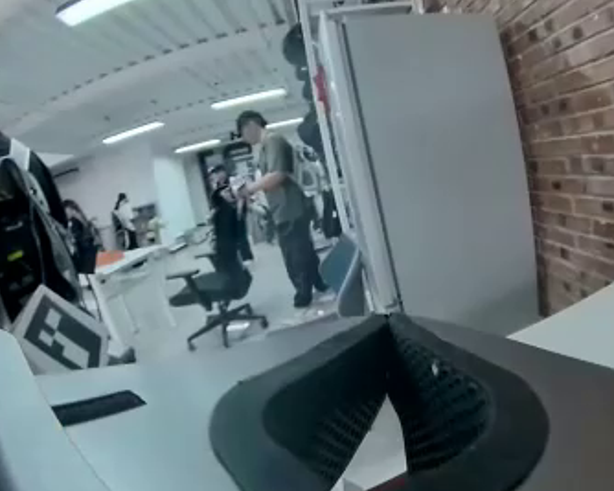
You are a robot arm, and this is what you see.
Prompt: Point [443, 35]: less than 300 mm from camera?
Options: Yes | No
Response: No

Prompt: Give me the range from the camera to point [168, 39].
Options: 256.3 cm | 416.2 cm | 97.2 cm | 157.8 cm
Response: 256.3 cm

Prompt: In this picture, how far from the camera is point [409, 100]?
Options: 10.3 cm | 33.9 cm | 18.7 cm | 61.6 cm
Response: 61.6 cm

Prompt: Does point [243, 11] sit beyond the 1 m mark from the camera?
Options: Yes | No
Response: Yes

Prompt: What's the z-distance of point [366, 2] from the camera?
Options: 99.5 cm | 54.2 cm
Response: 99.5 cm

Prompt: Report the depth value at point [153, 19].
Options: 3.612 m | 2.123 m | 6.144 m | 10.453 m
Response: 2.123 m

